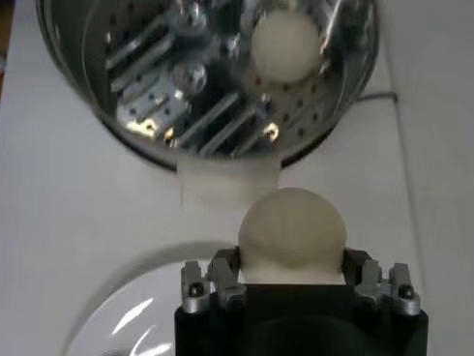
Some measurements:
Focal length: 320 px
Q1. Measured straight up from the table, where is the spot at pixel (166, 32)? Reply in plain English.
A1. Measured up from the table, the spot at pixel (166, 32) is at 14.7cm.

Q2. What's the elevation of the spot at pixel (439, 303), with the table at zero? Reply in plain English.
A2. The spot at pixel (439, 303) is 2.2cm above the table.

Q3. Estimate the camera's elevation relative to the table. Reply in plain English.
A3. The lens's height over the table is 45.5cm.

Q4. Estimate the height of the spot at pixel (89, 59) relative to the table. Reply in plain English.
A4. The spot at pixel (89, 59) is 15.1cm above the table.

